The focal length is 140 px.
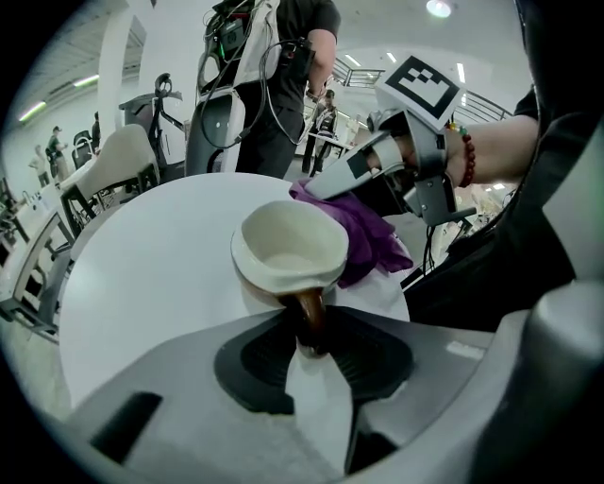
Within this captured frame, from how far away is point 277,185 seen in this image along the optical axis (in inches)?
12.68

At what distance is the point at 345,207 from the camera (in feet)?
0.48

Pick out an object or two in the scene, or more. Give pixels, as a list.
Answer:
- mug (288, 250)

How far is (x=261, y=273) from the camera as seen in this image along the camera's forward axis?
0.10m

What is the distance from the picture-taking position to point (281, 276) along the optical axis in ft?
0.31

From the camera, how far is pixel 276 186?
0.32 m
